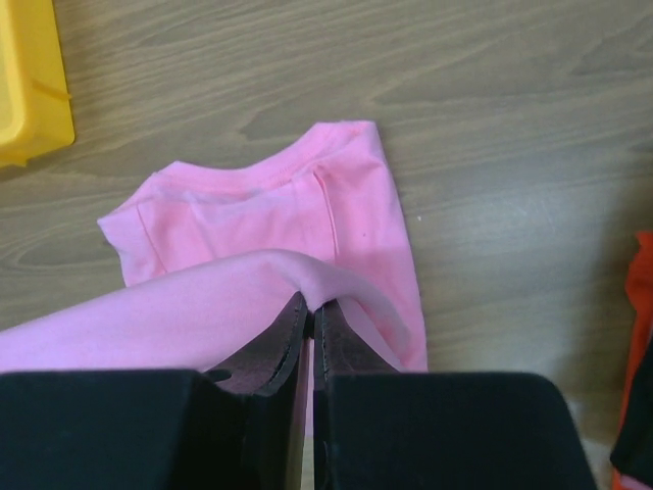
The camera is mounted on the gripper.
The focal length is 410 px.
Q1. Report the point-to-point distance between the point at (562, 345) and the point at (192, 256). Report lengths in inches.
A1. 10.8

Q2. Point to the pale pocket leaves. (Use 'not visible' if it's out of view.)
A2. not visible

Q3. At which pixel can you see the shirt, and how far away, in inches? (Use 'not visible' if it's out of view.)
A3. (255, 214), 11.7 in

